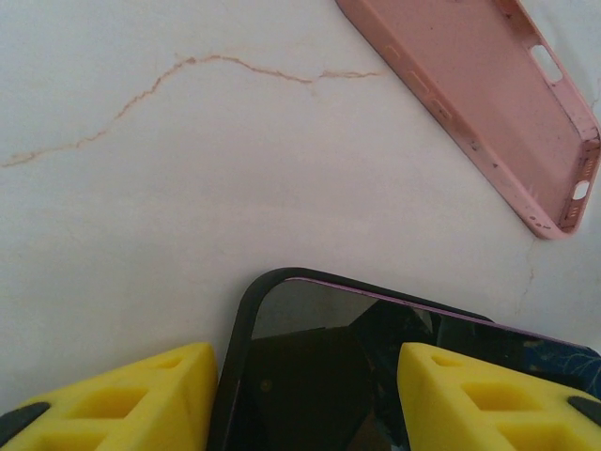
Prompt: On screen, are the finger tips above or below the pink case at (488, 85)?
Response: The finger tips appear below the pink case at (488, 85) in the shot.

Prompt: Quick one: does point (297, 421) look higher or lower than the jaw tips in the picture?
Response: In the picture, point (297, 421) appears lower than the jaw tips.

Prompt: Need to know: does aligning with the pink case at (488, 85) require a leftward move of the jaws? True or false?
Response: false

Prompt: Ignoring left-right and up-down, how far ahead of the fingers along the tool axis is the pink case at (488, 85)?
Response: 102 mm or so.

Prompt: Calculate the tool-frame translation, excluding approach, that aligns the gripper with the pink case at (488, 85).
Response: Shift 80 mm right and 58 mm up.

